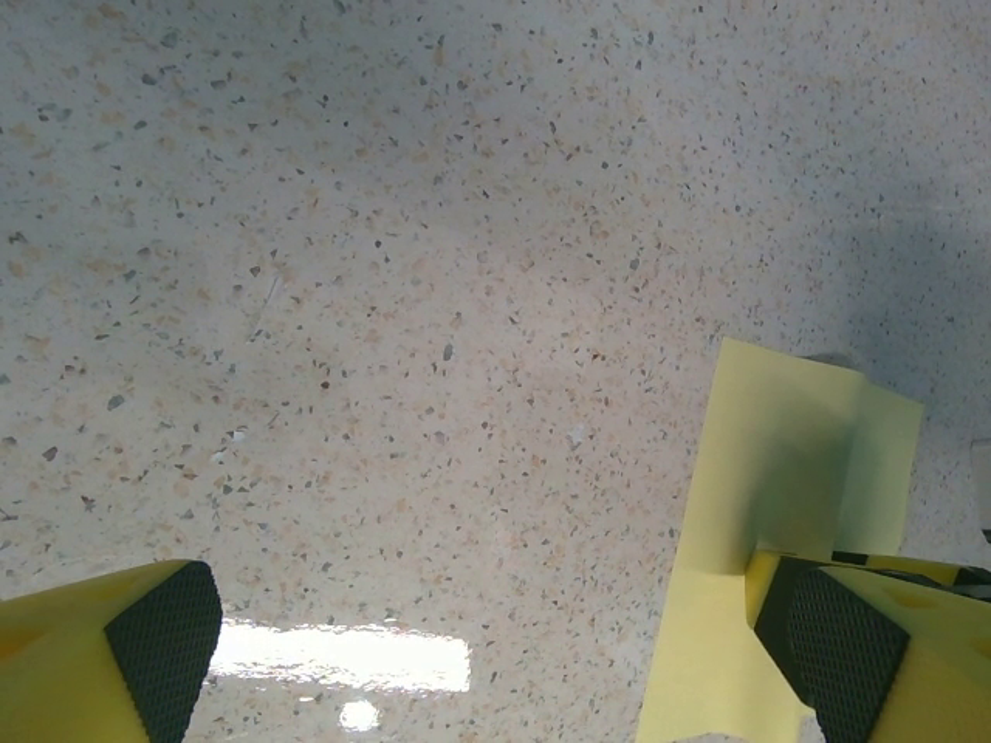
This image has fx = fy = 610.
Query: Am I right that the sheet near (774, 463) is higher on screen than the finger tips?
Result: Yes.
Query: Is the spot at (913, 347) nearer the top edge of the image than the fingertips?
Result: Yes.
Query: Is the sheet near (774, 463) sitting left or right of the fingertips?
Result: It's right for the sheet near (774, 463).
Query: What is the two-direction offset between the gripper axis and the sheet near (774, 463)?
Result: Move 13.1 centimetres to the right and 9.9 centimetres down.
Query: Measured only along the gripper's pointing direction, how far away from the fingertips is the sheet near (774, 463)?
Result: Still 17.4 centimetres.
